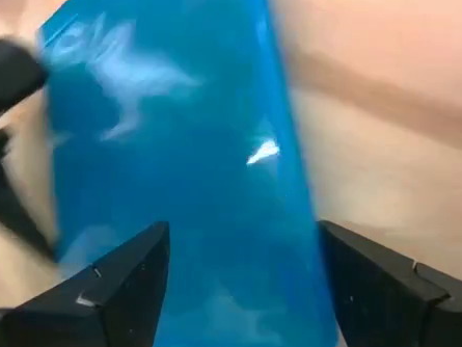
(1) What's the along-axis gap between the gripper tips and the blue case at (175, 151) in metres? Return JSON.
Solution: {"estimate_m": 0.040}
(2) How should I move — left/right, up/down — so the gripper aims at the blue case at (175, 151) in metres? Return JSON. Use signs: + is right and down.
Solution: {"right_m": -0.028, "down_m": -0.019}
